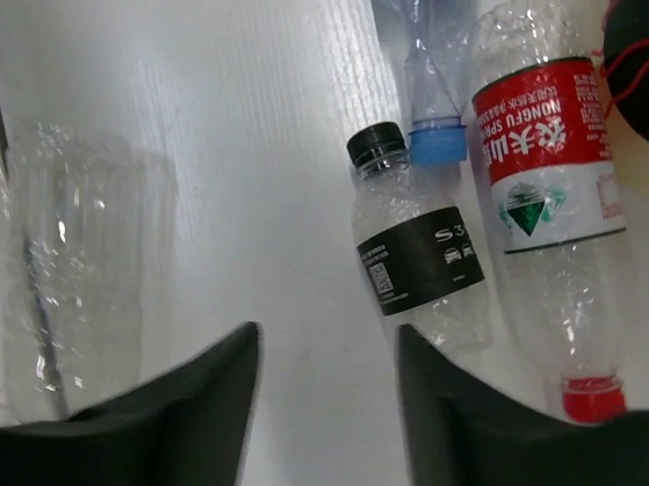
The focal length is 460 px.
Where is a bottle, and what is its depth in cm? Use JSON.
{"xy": [416, 248], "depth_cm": 22.8}
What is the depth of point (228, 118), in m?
0.29
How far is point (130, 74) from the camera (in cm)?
29.7
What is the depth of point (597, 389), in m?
0.24
